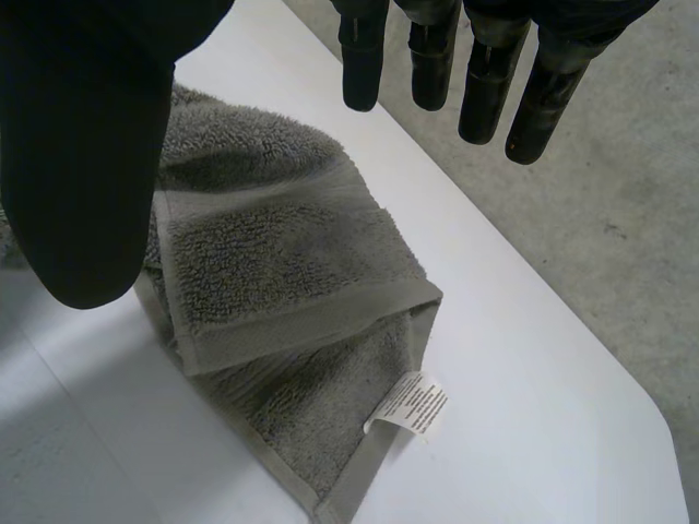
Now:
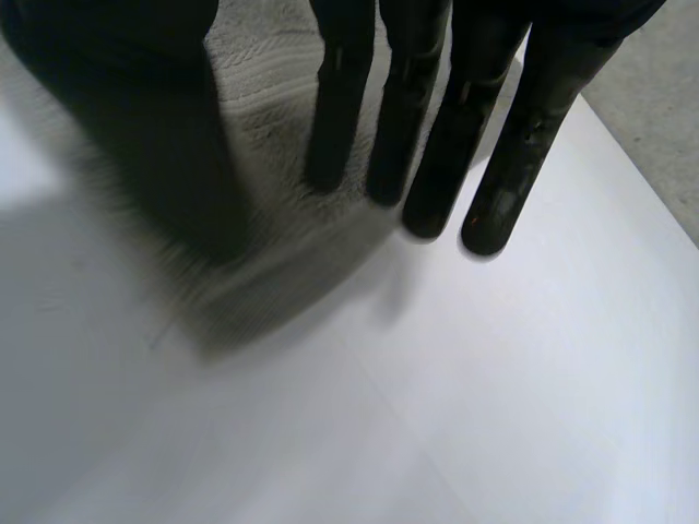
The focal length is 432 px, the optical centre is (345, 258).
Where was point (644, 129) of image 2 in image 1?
[549, 252]
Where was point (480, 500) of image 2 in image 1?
out of view
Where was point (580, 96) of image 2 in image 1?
[490, 225]
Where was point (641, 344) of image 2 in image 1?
[557, 494]
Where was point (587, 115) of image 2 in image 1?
[497, 243]
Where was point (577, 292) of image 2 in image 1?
[483, 452]
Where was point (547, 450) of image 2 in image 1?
out of view
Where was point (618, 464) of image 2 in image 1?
out of view
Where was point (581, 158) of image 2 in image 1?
[490, 294]
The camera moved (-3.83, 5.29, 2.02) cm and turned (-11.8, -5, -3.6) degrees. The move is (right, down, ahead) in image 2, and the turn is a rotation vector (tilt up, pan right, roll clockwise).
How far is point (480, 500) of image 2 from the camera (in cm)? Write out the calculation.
In image 1: out of view, so can't triangulate
Depth by eye ≈ 15.8 cm
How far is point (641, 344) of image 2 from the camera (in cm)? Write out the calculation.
In image 1: (557, 494)
Lens distortion: small
Without the rotation = (557, 494) rotated by (11.8, 5, 3.6) degrees = (572, 409)
Disparity in x = 572 − 641 = -69 px
Pixels from centre = 572 − 345 = 227 px
Depth = (focal length × move right − pixels from centre × move ahead) / disparity = (432 × (-3.83) − 227 × 2.02) / (-69) = (-1654.56 − 458.54) / (-69) = -2113.1 / (-69) = 30.6 cm
